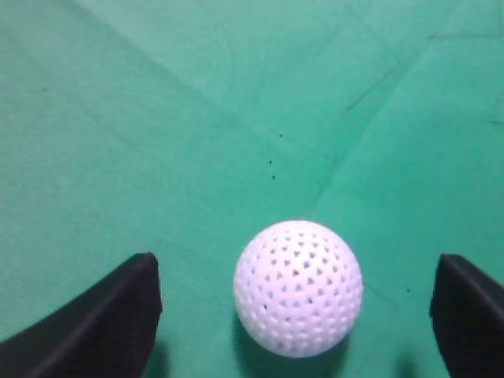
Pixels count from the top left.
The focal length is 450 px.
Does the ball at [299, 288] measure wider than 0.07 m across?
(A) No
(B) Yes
(A)
